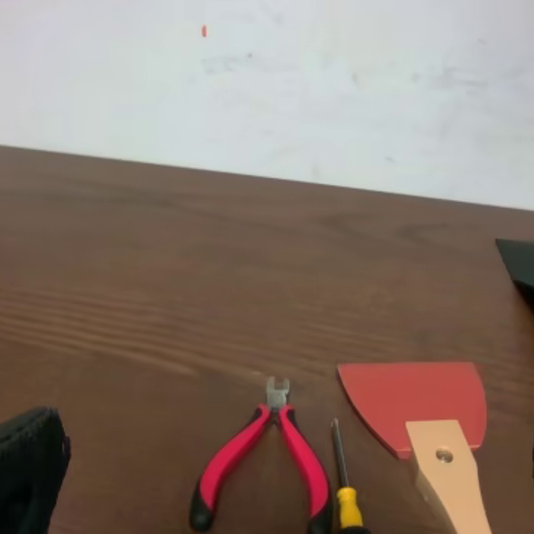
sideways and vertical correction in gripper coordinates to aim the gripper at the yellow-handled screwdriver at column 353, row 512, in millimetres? 26 millimetres right / 146 millimetres down
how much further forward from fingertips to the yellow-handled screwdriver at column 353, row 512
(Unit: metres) 0.093 metres
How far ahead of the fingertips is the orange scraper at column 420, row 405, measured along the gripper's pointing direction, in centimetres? 16.5 centimetres
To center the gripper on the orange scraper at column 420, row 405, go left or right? right
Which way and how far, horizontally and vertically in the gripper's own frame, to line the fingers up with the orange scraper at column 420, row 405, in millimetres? 74 millimetres right / 140 millimetres down
